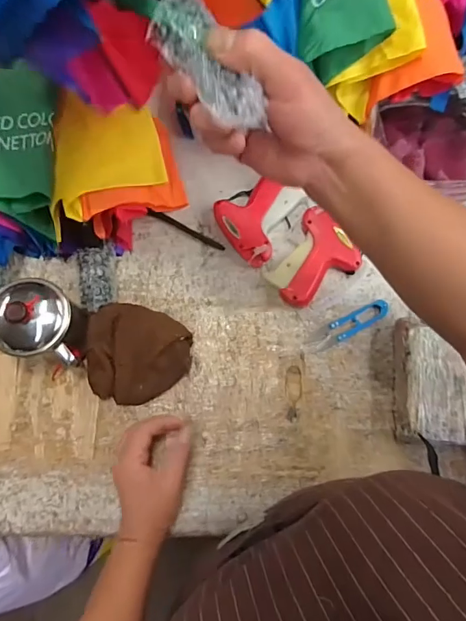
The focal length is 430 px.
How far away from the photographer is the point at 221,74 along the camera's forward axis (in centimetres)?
25.2

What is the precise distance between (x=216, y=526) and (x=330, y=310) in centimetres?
28.7

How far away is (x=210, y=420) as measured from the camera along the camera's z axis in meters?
0.517

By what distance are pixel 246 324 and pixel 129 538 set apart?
10.19 inches

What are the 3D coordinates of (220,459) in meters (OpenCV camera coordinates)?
(-0.013, 0.172, 0.508)

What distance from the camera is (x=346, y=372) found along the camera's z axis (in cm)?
53.1

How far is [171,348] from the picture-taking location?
495 mm

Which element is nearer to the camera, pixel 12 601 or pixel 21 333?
pixel 21 333

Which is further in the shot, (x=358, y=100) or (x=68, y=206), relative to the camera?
(x=358, y=100)

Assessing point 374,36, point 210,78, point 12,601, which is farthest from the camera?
point 12,601

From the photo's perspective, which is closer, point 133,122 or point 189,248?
point 133,122

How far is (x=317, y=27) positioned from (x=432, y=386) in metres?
0.420

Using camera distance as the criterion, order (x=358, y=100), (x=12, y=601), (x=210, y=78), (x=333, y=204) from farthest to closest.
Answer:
(x=12, y=601), (x=358, y=100), (x=333, y=204), (x=210, y=78)

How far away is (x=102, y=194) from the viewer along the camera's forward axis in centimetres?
47.9

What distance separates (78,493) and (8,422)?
0.380 feet

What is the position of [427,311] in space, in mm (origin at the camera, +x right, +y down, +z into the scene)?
(156, 1, 335)

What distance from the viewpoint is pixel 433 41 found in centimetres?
48.8

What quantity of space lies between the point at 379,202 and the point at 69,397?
41.4 centimetres

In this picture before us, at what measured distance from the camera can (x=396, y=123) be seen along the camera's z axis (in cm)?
56.8

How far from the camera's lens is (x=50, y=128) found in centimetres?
45.9

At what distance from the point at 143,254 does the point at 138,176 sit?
0.332ft

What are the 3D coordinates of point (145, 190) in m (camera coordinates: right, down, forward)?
(-0.104, -0.145, 0.522)

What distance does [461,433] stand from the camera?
471 millimetres
